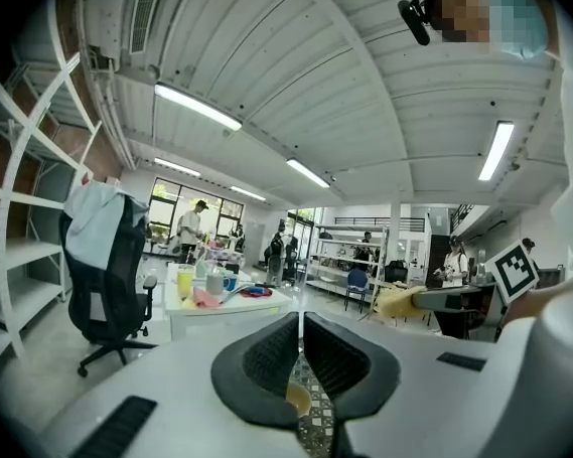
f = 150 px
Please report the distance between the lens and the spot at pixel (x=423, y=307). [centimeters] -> 16
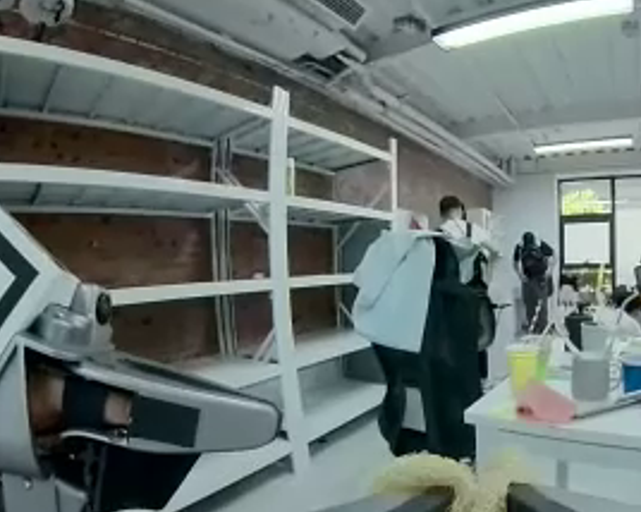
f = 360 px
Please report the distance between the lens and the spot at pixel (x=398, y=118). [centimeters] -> 335
